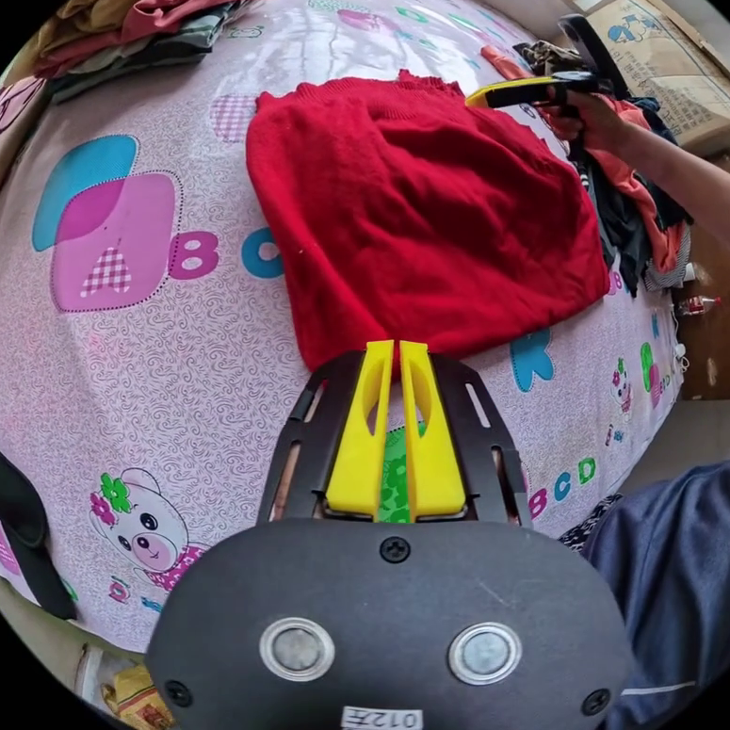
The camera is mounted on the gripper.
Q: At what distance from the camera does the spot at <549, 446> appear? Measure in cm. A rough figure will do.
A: The spot at <549, 446> sits about 29 centimeters away.
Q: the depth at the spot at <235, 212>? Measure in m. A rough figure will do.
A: Roughly 0.19 meters.
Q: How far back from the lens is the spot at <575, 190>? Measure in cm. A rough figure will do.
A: Roughly 27 centimeters from the viewpoint.
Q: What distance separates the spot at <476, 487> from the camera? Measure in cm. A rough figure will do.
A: The spot at <476, 487> sits about 6 centimeters away.
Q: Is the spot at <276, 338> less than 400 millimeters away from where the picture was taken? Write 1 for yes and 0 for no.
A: 1
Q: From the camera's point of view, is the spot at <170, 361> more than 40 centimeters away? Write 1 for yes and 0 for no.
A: 0
